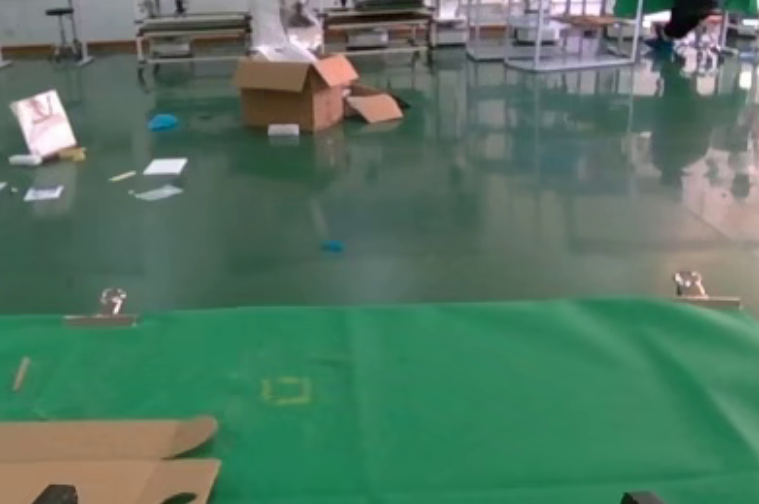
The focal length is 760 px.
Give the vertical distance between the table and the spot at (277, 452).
Its height is 0.000 metres.
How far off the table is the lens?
It's 0.355 metres up.
